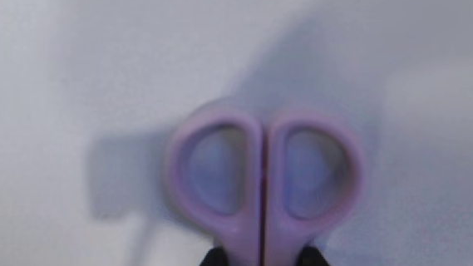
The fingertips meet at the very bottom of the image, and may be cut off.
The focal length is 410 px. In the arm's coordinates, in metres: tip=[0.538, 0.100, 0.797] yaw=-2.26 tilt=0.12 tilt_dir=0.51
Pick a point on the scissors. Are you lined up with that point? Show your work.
Scissors: pixel (263, 265)
Spot straight below the gripper: (260, 260)
Offset right in the image: about 0.002 m
Offset up in the image: about 0.001 m
Image right, in the arm's axes = (cos(yaw), sin(yaw)) = (cos(-2.26), sin(-2.26)) = (-0.636, -0.772)
Image up, in the arm's axes = (-sin(yaw), cos(yaw)) = (0.772, -0.636)
Move = offset right * image right + offset up * image up = 0.002 * (-0.636, -0.772) + 0.001 * (0.772, -0.636) = (-0.001, -0.002) m
Goal = tip + move = (0.538, 0.100) + (-0.001, -0.002) = (0.537, 0.098) m
Length of the move = sqrt((-0.001)^2 + (-0.002)^2) = 0.002 m
Lined up (within 0.02 m)? 0.002 < 0.02, so yes
